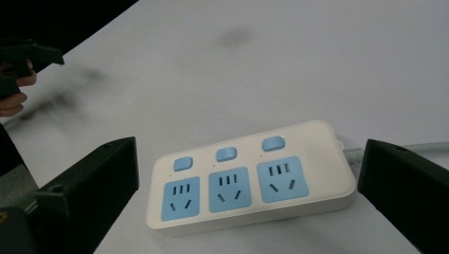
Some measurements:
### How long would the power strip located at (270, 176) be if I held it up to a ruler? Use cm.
My estimate is 16.3 centimetres.

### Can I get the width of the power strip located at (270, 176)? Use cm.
I'd say 7.1 centimetres.

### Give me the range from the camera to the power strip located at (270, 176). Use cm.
17.8 centimetres or so.

